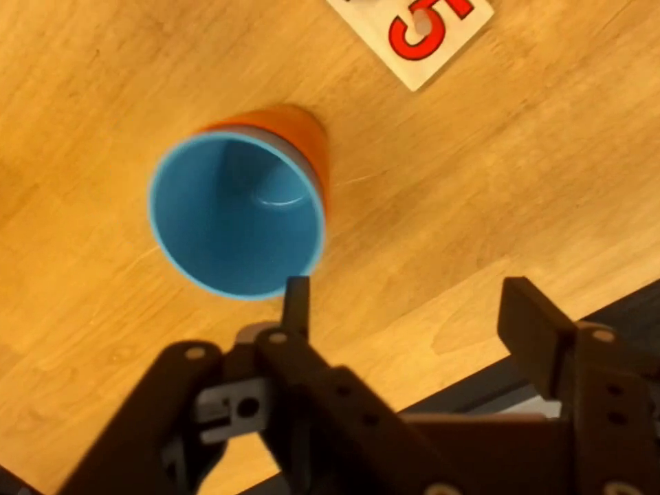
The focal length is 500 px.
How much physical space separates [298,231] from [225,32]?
0.117m

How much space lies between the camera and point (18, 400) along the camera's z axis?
0.450 meters

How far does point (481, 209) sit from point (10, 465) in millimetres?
515

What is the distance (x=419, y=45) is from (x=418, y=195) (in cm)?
8.8

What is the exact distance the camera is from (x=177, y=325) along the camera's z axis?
383 mm

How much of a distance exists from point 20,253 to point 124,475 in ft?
1.161

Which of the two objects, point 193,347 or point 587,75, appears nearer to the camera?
point 193,347

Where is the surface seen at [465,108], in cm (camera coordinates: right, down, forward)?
(7.5, -7.8, 28.3)

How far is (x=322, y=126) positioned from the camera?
29.7 centimetres

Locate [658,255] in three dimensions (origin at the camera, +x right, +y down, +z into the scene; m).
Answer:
(0.199, 0.005, 0.310)

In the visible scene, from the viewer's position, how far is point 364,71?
0.279 metres

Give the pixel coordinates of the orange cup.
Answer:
[307, 141]

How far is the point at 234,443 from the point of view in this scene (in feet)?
1.436

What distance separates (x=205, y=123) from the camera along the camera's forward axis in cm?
30.5

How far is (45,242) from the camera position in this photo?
1.189 feet

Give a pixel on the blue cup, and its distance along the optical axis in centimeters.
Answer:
(234, 220), 29.1 centimeters

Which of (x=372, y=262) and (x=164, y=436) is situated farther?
(x=372, y=262)

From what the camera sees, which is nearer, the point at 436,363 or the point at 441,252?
the point at 441,252

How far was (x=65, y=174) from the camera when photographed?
334mm
